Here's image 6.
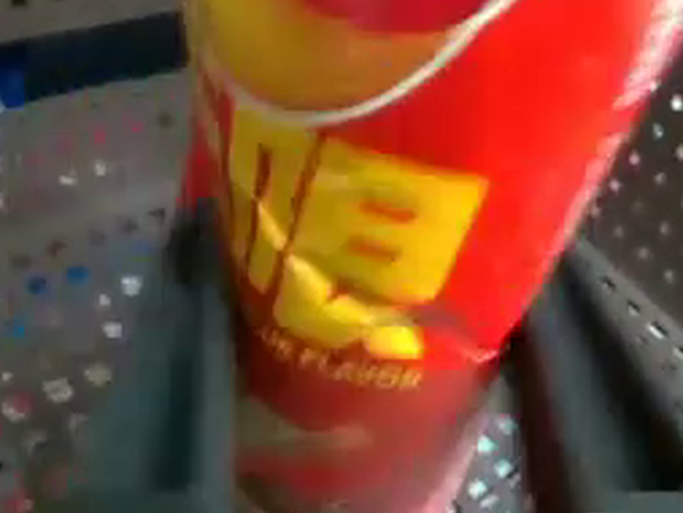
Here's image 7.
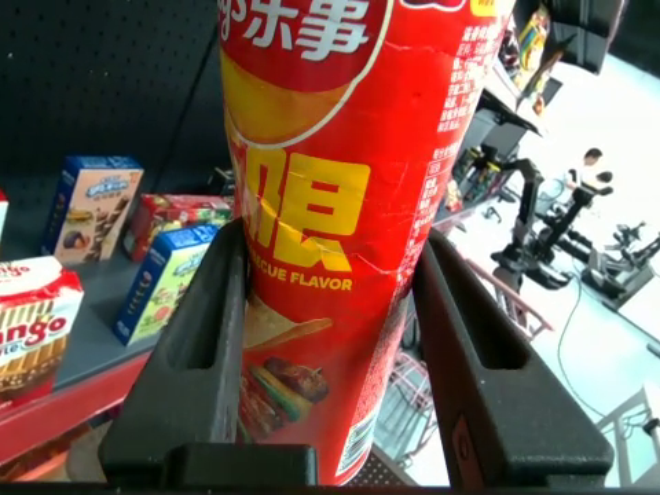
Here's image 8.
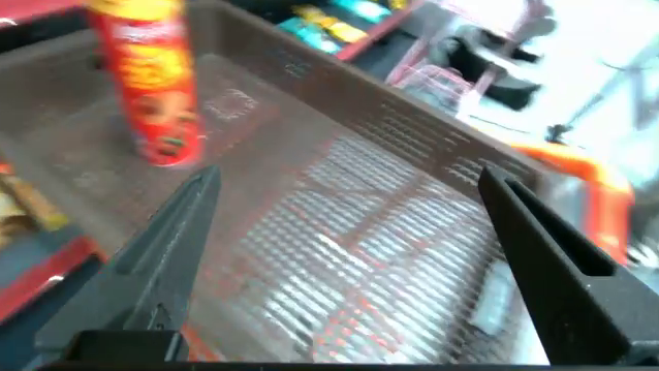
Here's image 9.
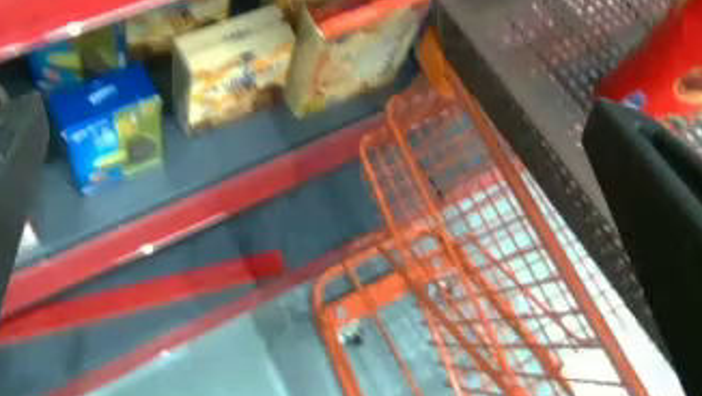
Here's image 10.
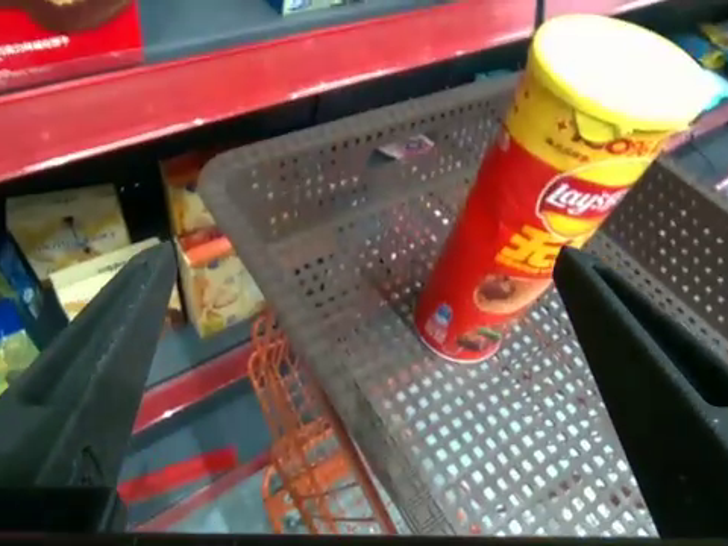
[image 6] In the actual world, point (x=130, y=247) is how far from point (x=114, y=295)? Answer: roughly 1.7 cm
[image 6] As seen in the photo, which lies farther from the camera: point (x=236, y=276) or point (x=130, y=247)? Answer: My answer is point (x=130, y=247).
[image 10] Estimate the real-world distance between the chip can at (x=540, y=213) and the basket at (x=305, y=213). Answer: That's roughly 18.8 cm.
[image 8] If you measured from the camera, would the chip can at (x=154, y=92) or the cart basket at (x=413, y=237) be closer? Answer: The nearer one is the chip can.
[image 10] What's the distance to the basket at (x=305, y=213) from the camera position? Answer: Somewhere near 37.4 cm.
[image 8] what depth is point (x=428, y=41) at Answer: 157.5 cm, roughly.
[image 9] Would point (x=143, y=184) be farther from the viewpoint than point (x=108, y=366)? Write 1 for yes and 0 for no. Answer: 0
